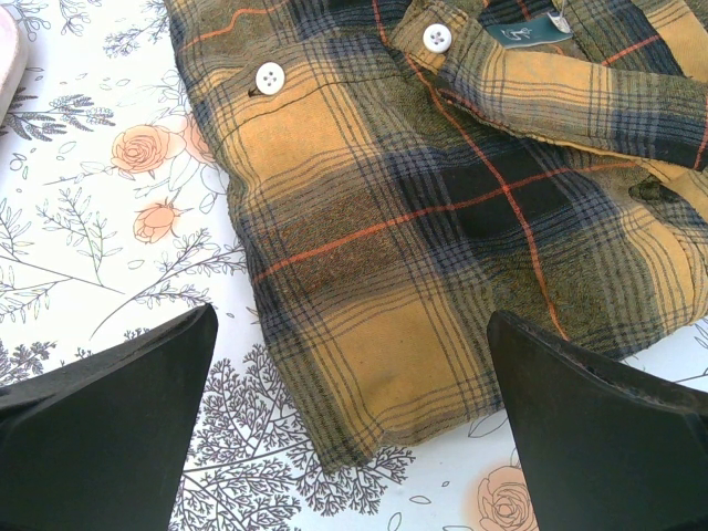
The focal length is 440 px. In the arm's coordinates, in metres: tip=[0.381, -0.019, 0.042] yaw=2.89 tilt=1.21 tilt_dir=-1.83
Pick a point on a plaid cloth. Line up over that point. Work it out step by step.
Plaid cloth: pixel (418, 190)
Spot straight below the gripper: (351, 325)
Error right in the image ≈ 0.024 m
Error up in the image ≈ 0.046 m
Image right, in the arm's axes = (cos(yaw), sin(yaw)) = (cos(2.89), sin(2.89)) = (-0.969, 0.249)
Image up, in the arm's axes = (-sin(yaw), cos(yaw)) = (-0.249, -0.969)
Move = error right * image right + error up * image up = 0.024 * (-0.969, 0.249) + 0.046 * (-0.249, -0.969) = (-0.035, -0.039) m
Goal = tip + move = (0.381, -0.019) + (-0.035, -0.039) = (0.346, -0.058) m
Length of the move = sqrt((-0.035)^2 + (-0.039)^2) = 0.052 m
Lined up already (within 0.02 m)? 0.052 >= 0.02, so no
